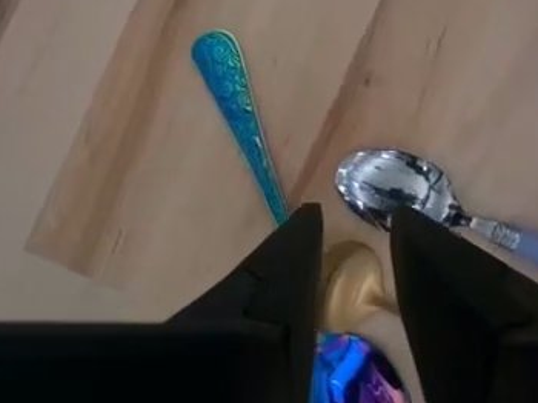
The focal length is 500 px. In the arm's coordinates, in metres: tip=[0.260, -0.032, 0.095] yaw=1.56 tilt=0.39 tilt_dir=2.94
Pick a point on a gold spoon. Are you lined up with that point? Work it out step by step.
Gold spoon: at (351, 282)
Spot straight below the gripper: (323, 196)
Offset right in the image ≈ 0.011 m
Offset up in the image ≈ -0.035 m
Image right, in the arm's axes = (cos(yaw), sin(yaw)) = (cos(1.56), sin(1.56)) = (0.011, 1.000)
Image up, in the arm's axes = (-sin(yaw), cos(yaw)) = (-1.000, 0.011)
Move = offset right · image right + offset up · image up = 0.011 · (0.011, 1.000) + (-0.035) · (-1.000, 0.011) = (0.035, 0.011) m
Target = tip + move = (0.260, -0.032) + (0.035, 0.011) = (0.295, -0.021) m
Distance to move = √(0.035² + 0.011²) = 0.037 m
Lined up (within 0.02 m)? 0.037 ≥ 0.02, so no
